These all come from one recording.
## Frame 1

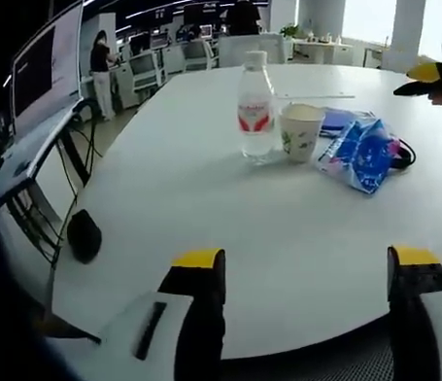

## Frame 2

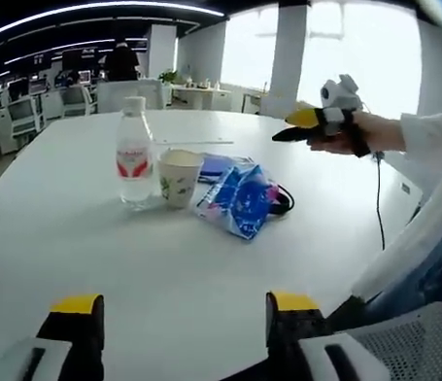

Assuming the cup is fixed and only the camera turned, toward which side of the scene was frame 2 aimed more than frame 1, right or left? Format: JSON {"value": "right"}
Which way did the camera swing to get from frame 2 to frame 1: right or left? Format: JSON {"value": "left"}
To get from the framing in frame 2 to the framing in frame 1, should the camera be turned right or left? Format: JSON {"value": "left"}
